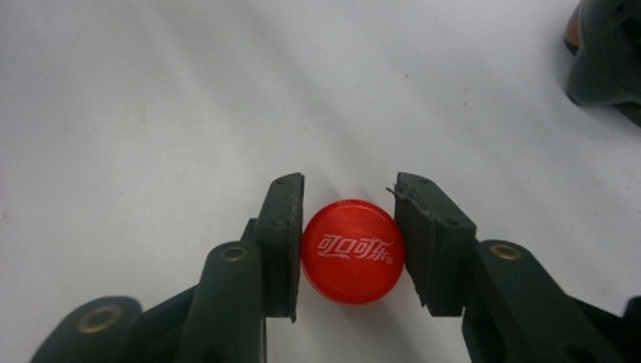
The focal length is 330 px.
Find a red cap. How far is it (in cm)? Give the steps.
Location: (353, 253)
Edge pixels: (353, 200), (353, 303)
Span in pixels = 303 - 200 = 103 px
Real span ~ 2.5 cm
Depth = focal length * real span / span in pixels = 330 * 2.5 / 103 = 8.0 cm
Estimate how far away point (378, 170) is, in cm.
12.6
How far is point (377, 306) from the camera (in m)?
0.112
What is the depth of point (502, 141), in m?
0.125
